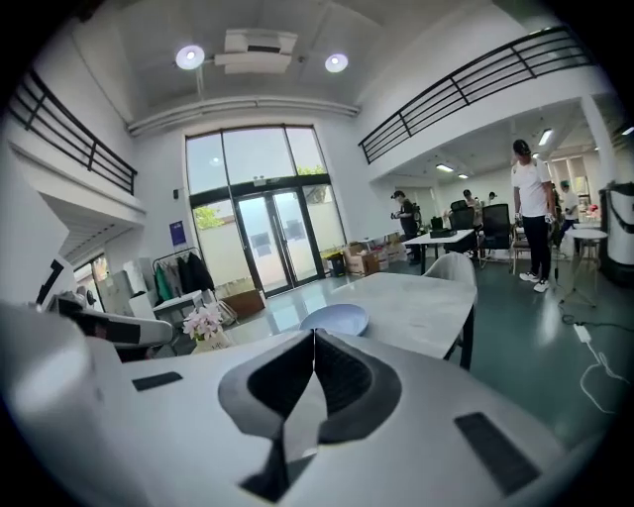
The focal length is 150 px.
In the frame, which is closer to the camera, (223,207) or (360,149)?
(223,207)

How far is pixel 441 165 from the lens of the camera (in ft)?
9.792

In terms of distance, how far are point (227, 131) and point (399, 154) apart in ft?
14.056

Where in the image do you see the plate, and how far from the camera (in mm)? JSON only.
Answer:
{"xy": [335, 320], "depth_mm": 565}

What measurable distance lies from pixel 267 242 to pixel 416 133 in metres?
4.169

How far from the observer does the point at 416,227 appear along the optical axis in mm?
2779

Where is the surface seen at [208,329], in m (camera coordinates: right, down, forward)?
(-0.386, 0.258, 0.439)

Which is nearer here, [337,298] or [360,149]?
[337,298]

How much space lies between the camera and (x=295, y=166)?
345.8 cm

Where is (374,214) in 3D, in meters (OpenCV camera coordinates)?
(1.677, -1.230, 4.031)

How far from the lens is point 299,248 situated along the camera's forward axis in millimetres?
3574

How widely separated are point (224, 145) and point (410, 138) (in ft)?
14.245

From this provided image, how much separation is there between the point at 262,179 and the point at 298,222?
132.8 centimetres

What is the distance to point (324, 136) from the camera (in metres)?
3.501

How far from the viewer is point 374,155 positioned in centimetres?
366.0

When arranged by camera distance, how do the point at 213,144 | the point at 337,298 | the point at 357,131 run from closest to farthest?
the point at 337,298
the point at 213,144
the point at 357,131

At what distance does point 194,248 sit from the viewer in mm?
2345

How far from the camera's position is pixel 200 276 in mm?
2176
